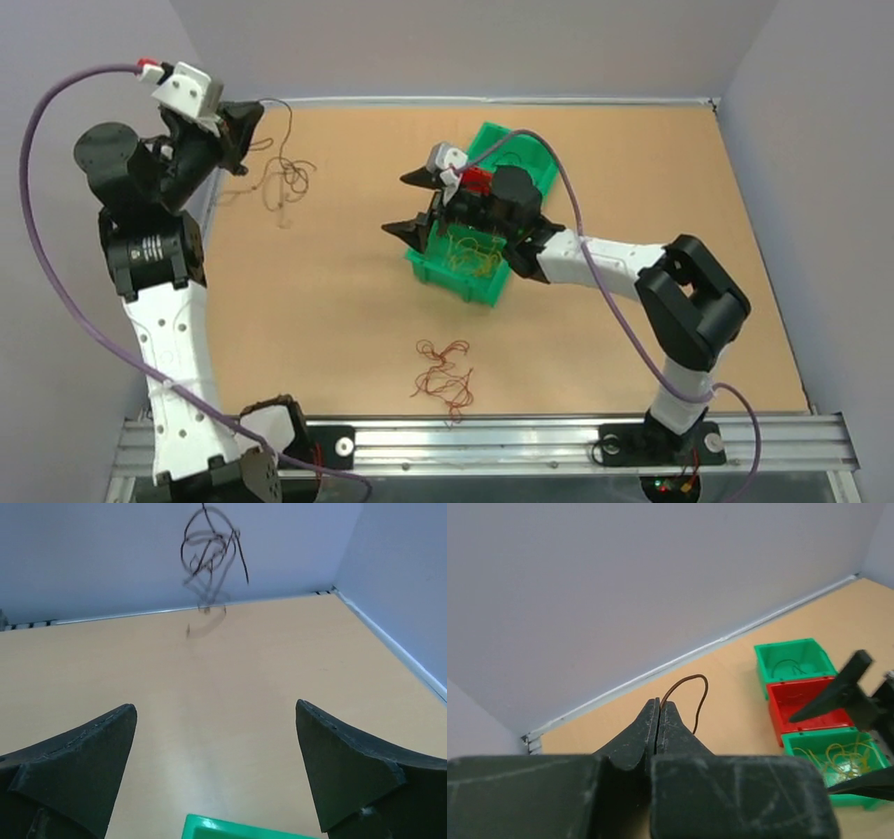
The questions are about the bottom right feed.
[INFO] the red bin located at (774,710)–the surface at (458,753) distance: 570 millimeters
[INFO] closer to camera (the surface at (806,631) vs the red bin located at (774,710)): The red bin located at (774,710)
[INFO] est. distance the surface at (830,748) to the surface at (827,761): 25 millimeters
[INFO] distance camera to the surface at (827,761): 514 millimeters
[INFO] the surface at (653,749) / the surface at (774,614) distance: 857 millimeters
